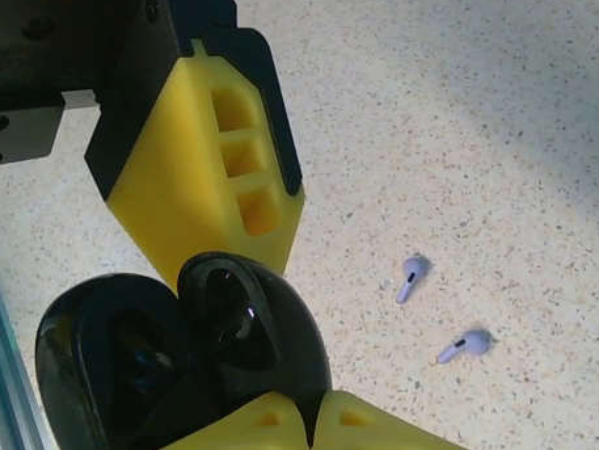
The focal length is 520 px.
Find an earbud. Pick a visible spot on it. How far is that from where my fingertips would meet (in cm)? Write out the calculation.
Where the fingertips would meet: at (312, 421), depth ≈ 9.3 cm
Earbud: at (473, 343), depth ≈ 32.4 cm
Ahead = object depth − fingertip depth = 32.4 − 9.3 = 23.1 cm
Right of the fingertips ≈ 10.6 cm
Down from the fingertips ≈ 3.6 cm
Distance = √(ahead² + right² + down²) = √(23.1² + 10.6² + 3.6²) = 25.7 cm
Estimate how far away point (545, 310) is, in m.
0.329
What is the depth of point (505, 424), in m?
0.310
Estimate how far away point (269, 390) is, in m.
0.086
